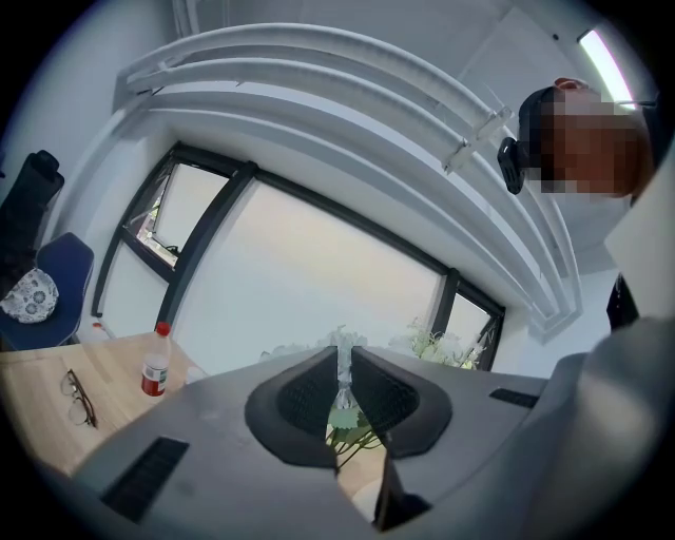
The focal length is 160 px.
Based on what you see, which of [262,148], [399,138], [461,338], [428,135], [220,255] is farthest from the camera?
[461,338]

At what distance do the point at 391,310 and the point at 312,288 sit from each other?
532mm

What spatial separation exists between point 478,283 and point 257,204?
173.7 cm

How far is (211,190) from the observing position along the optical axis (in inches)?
34.39

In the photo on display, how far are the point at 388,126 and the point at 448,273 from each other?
1047 mm

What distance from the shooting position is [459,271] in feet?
3.398

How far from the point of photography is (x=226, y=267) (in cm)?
83.5

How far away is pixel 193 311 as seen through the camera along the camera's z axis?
745 mm

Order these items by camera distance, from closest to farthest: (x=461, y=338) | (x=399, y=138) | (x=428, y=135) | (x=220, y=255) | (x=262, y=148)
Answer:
(x=428, y=135)
(x=399, y=138)
(x=262, y=148)
(x=220, y=255)
(x=461, y=338)

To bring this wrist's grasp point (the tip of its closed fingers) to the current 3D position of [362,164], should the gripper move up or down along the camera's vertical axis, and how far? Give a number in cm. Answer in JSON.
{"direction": "up", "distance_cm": 60.7}

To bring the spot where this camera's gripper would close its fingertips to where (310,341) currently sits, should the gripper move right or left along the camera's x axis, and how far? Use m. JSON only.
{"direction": "left", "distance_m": 0.173}

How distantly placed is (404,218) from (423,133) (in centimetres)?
44.3

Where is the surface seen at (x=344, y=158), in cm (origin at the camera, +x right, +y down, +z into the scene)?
(2.8, -56.9, 72.5)

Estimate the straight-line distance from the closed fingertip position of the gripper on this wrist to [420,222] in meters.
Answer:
0.873

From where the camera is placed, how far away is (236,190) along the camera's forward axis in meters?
0.855

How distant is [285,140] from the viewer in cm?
66.8

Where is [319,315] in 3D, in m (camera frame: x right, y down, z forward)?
(-0.116, 0.276, 0.904)

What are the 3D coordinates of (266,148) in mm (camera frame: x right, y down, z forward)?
(-399, -665, 707)

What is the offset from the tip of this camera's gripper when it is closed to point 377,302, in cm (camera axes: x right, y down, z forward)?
(23.5, 16.0, 87.8)

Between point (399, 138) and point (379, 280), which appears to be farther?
point (379, 280)

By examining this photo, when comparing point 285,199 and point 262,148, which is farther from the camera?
point 285,199

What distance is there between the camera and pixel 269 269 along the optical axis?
2.912ft

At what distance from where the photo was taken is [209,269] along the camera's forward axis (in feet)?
2.656

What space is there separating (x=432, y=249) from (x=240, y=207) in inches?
51.06

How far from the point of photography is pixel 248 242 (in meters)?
0.886

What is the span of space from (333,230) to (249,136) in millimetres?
747
